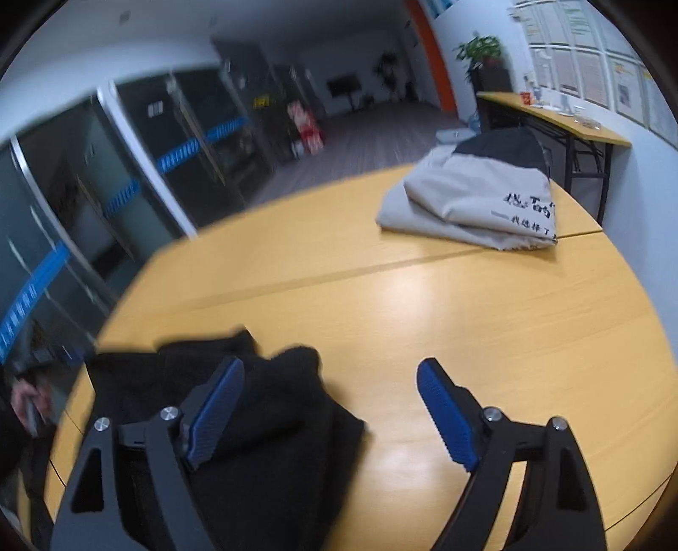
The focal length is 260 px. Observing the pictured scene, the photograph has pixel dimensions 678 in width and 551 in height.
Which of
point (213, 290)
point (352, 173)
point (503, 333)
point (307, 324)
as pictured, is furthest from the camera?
point (352, 173)

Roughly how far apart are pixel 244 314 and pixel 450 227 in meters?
0.311

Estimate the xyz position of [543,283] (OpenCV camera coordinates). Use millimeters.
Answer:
(240, -7, 221)

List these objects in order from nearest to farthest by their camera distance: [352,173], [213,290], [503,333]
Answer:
[503,333] → [213,290] → [352,173]

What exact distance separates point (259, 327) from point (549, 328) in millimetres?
344

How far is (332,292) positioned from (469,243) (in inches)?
7.57

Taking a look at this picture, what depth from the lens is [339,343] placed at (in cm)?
27.3

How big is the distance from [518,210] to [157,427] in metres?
0.378

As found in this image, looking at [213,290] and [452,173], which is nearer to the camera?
[452,173]

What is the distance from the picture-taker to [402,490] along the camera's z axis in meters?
0.150

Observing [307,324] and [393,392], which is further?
[307,324]

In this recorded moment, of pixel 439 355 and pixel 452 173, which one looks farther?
pixel 452 173

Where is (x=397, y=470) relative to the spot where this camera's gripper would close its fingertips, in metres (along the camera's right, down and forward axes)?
(0.052, 0.106, 0.034)

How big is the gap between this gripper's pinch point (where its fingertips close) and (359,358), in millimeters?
129

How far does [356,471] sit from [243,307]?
0.279 metres

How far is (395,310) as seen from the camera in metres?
0.277

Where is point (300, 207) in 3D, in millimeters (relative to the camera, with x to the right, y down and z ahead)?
(-67, -184, 566)

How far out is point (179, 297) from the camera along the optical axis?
19.19 inches

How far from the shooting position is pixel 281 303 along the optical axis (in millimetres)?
353

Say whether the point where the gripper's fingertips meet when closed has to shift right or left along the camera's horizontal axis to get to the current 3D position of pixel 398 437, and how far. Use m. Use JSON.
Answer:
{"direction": "right", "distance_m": 0.055}

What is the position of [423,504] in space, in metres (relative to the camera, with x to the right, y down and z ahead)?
(0.070, 0.161, 0.135)

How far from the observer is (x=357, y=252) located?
373 millimetres

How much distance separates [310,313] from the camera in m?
0.320

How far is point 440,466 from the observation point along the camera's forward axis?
0.501ft

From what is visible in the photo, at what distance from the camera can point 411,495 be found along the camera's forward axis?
145mm

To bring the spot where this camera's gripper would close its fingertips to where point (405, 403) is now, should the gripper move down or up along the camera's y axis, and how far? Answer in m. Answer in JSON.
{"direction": "down", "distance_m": 0.062}

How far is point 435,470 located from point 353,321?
0.180 metres
